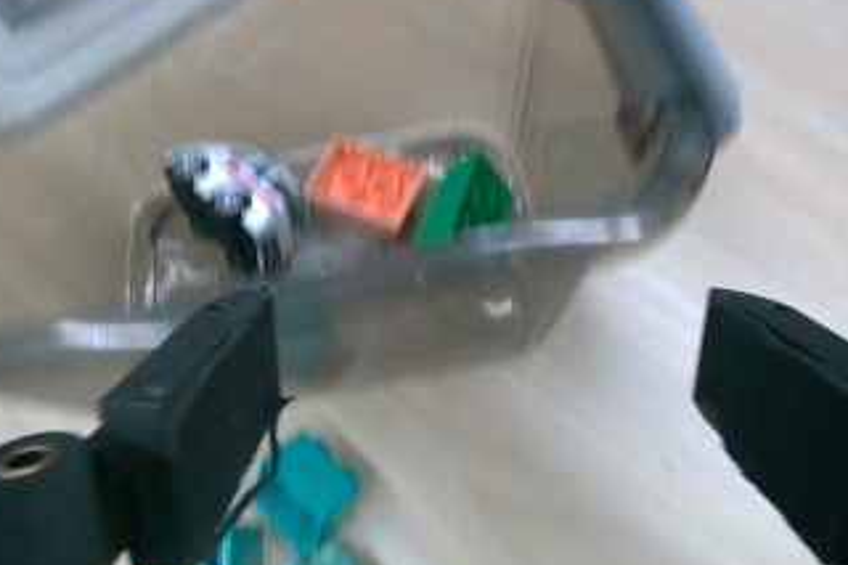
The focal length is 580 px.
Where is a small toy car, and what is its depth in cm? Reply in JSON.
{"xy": [237, 189], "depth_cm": 23.9}
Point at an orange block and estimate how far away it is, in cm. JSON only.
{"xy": [364, 181], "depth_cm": 26.0}
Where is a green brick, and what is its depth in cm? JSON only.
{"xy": [473, 200], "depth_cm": 24.9}
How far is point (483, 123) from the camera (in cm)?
30.0
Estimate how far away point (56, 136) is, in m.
0.321
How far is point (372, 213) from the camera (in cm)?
25.5
